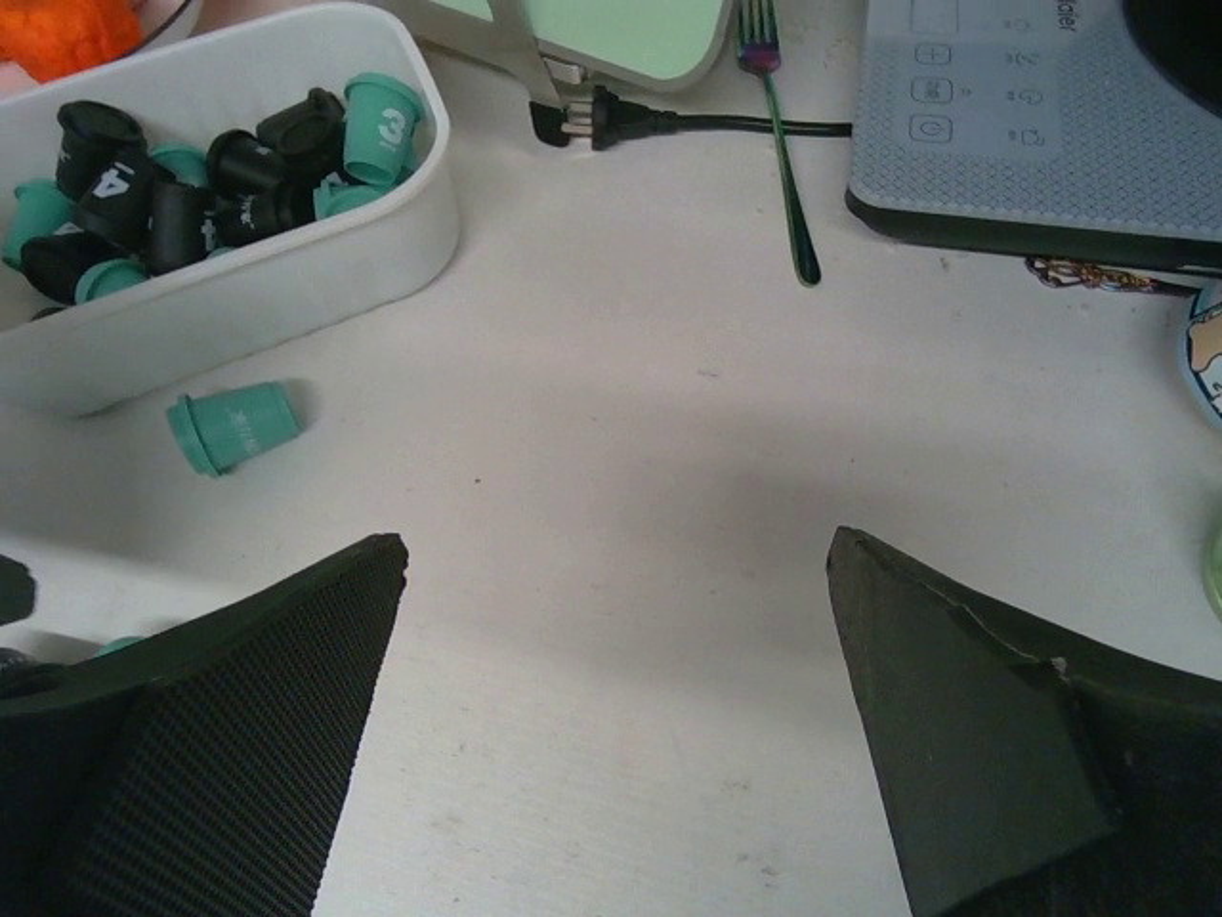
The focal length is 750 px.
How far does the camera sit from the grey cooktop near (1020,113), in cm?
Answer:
31.6 centimetres
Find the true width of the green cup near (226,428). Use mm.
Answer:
27 millimetres
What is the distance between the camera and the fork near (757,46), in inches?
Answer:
16.3 inches
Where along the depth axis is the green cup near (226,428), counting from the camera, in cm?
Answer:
29.8 centimetres
